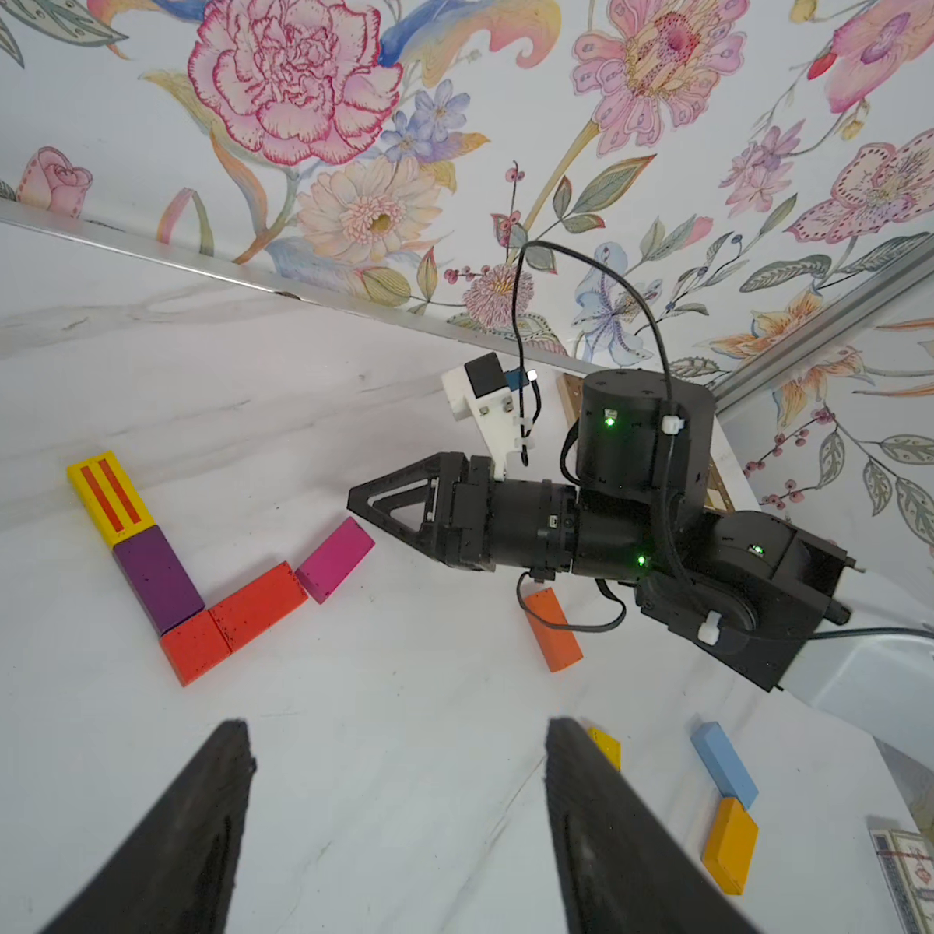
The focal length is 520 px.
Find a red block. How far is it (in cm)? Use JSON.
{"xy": [261, 608], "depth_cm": 34.3}
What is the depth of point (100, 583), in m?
0.32
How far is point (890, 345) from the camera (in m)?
0.69
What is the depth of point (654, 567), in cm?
29.8
